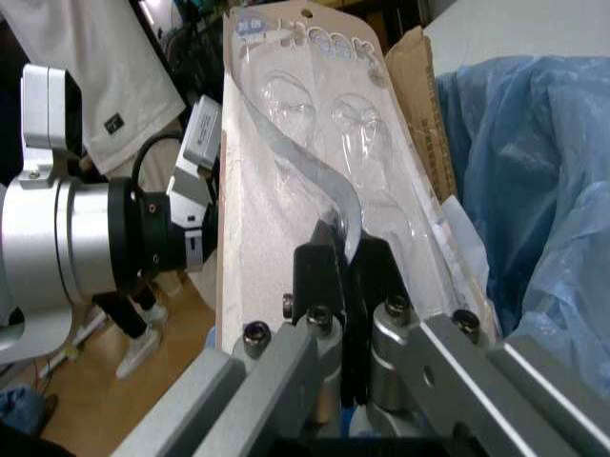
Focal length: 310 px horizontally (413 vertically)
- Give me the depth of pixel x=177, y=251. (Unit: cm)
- about 22.3 cm
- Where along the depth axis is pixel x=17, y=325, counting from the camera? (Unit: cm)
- about 20.1 cm
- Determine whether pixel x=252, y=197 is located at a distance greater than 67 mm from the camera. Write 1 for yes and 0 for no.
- 1
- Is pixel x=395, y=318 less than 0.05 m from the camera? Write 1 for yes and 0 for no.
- 0
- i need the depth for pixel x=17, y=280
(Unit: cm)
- about 18.7 cm
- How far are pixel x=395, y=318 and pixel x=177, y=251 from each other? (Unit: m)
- about 0.178 m
